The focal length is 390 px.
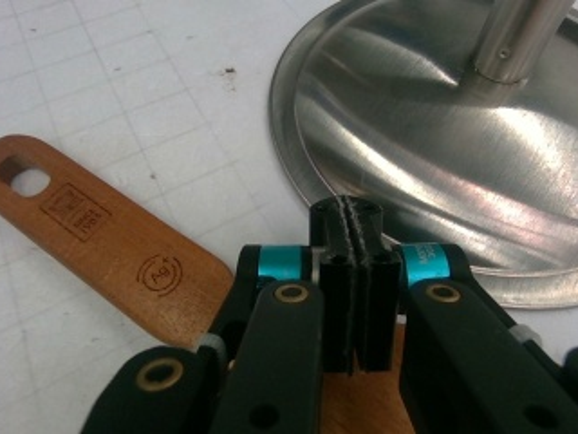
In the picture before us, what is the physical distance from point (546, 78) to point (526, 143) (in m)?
0.031

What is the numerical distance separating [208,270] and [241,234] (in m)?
0.018

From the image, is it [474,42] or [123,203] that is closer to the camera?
[123,203]

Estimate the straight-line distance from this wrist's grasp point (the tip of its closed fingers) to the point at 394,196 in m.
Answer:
0.025

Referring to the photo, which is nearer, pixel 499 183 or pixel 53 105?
pixel 499 183

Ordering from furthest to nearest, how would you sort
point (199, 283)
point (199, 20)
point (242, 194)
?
point (199, 20)
point (242, 194)
point (199, 283)

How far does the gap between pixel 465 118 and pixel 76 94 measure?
140mm

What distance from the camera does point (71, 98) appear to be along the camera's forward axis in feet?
0.482

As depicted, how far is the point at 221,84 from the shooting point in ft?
0.486

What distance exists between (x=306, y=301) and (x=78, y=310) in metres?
0.075

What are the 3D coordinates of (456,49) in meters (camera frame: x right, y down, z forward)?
(0.063, -0.062, 0.144)

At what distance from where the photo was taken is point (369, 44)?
0.150 m

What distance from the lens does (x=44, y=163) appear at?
0.123 meters

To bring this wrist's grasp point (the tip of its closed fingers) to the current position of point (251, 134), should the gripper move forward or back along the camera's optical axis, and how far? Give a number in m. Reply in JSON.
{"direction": "forward", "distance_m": 0.024}

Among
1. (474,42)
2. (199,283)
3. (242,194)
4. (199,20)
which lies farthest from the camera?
(199,20)

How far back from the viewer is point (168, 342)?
9.6 cm

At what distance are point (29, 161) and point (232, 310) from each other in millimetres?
96

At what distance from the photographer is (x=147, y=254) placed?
0.347ft

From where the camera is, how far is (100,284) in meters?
0.103

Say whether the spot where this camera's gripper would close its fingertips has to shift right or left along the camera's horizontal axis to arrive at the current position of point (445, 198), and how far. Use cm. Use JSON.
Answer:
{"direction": "right", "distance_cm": 3.4}

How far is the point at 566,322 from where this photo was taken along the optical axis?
101 millimetres

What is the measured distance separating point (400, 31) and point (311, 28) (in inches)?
1.39

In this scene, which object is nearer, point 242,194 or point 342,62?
point 242,194

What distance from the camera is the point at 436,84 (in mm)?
136

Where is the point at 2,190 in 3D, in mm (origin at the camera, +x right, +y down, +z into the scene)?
(-85, -8, 119)

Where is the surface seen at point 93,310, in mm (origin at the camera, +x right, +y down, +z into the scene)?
(-53, 25, 108)

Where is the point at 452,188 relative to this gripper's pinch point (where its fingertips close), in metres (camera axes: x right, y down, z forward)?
(0.037, -0.017, 0.004)
